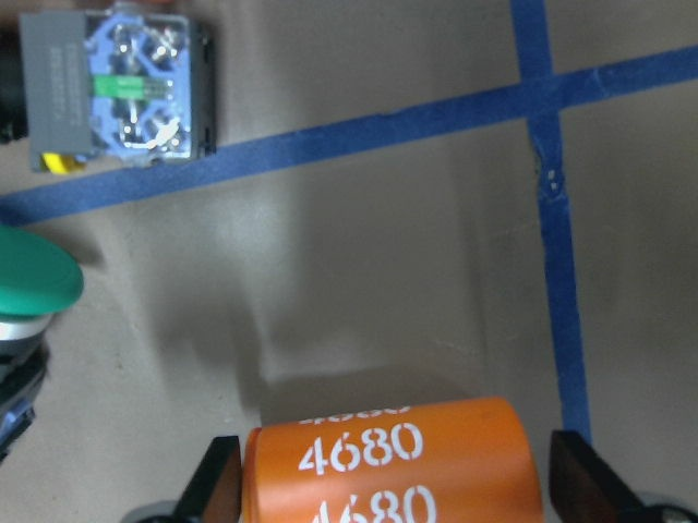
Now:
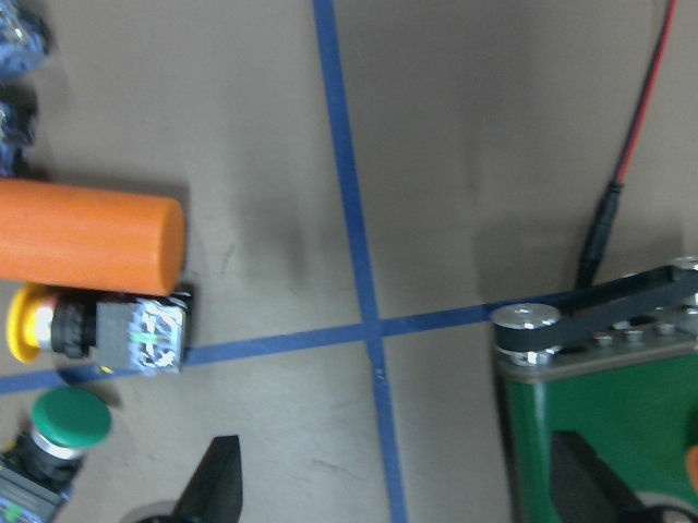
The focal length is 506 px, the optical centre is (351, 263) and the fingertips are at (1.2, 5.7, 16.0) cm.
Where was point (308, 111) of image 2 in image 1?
out of view
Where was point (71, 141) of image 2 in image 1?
out of view
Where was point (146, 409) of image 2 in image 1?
[147, 267]
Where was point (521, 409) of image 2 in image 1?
out of view
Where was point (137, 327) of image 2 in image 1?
[106, 64]
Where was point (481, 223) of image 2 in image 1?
out of view
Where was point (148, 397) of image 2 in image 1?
[148, 245]
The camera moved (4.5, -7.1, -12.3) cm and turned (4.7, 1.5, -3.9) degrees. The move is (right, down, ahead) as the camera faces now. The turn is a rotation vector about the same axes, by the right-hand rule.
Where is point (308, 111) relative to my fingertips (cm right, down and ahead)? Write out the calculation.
Match in image 1: out of view, so can't triangulate
Depth ≈ 25.7 cm
Right of the camera = (x - centre x) · depth / focal length = (308 - 351) · 25.7 / 506 = -2.2 cm
Down from the camera = (y - centre y) · depth / focal length = (111 - 263) · 25.7 / 506 = -7.7 cm
Offset = (right, down, depth) - fingertips = (-2.2, -7.7, 25.7) - (1.2, 5.7, 16.0) = (-3.4, -13.4, 9.7) cm
Between the fingers? no
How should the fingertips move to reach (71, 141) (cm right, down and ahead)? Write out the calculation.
Match in image 1: out of view, so can't triangulate
Depth ≈ 25.1 cm
Right of the camera = (x - centre x) · depth / focal length = (71 - 351) · 25.1 / 506 = -13.9 cm
Down from the camera = (y - centre y) · depth / focal length = (141 - 263) · 25.1 / 506 = -6.1 cm
Offset = (right, down, depth) - fingertips = (-13.9, -6.1, 25.1) - (1.2, 5.7, 16.0) = (-15.1, -11.8, 9.1) cm
Between the fingers? no
